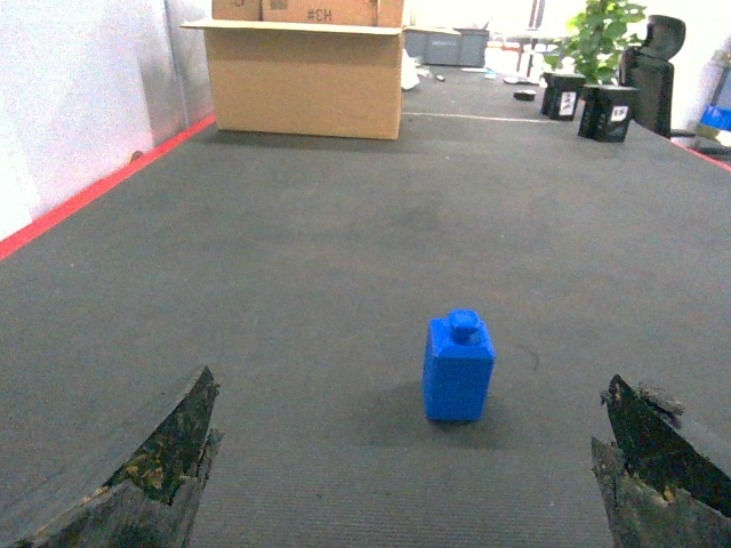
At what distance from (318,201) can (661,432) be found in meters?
0.73

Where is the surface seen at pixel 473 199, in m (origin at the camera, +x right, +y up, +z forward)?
(0.171, 0.154, 0.815)

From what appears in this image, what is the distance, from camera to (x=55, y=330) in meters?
0.45

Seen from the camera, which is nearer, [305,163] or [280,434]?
[280,434]

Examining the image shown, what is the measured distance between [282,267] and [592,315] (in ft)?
1.20

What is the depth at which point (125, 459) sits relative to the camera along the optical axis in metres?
0.07

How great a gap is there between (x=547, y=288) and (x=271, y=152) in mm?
695

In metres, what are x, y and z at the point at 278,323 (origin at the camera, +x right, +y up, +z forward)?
(-0.101, -0.039, 0.478)

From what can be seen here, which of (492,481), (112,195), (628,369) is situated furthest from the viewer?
(112,195)

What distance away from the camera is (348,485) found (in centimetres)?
32.2

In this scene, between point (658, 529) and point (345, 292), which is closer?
point (658, 529)

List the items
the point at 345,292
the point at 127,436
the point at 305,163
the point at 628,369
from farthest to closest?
the point at 305,163 → the point at 345,292 → the point at 628,369 → the point at 127,436

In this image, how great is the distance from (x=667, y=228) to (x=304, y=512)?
71.5 centimetres

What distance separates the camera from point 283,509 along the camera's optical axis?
0.30 meters

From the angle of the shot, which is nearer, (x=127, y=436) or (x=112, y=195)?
(x=127, y=436)

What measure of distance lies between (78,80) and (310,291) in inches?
23.58

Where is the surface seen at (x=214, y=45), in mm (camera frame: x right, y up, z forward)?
(-369, 550, 1044)

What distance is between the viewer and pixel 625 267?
2.011 ft

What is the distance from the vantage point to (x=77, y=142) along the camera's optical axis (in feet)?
2.53

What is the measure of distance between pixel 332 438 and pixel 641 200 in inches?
30.60

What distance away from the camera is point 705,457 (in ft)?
0.23

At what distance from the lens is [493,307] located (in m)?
0.51

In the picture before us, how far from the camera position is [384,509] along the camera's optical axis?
1.012ft
